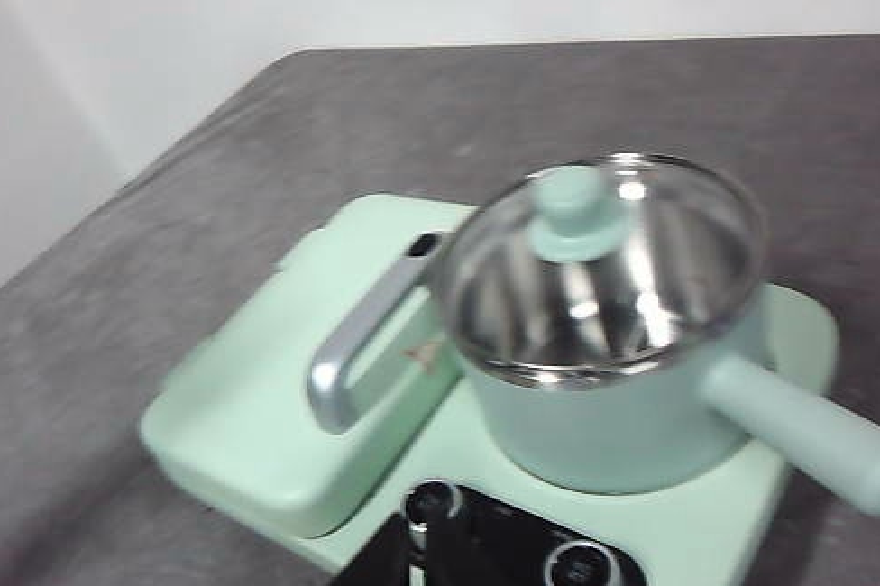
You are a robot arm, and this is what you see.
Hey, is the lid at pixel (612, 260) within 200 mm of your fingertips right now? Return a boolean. false
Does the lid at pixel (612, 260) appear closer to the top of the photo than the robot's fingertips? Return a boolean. true
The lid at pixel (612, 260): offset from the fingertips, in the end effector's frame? right 94 mm, then down 31 mm, then forward 269 mm
